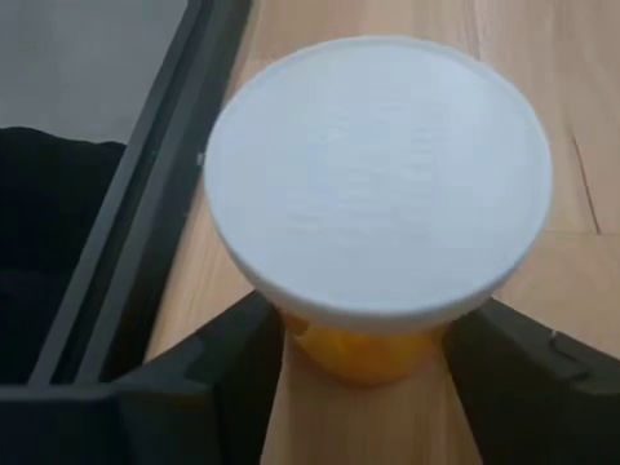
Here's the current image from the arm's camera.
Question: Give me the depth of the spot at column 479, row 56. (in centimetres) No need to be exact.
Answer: 15 centimetres

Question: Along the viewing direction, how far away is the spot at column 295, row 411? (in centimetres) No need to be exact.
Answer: 10 centimetres

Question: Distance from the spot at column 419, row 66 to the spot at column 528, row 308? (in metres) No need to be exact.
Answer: 0.07 metres

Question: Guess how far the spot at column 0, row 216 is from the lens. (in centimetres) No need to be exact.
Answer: 27 centimetres

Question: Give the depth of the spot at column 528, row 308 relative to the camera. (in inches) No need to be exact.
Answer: 4 inches

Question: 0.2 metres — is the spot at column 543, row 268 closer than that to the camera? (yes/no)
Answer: yes

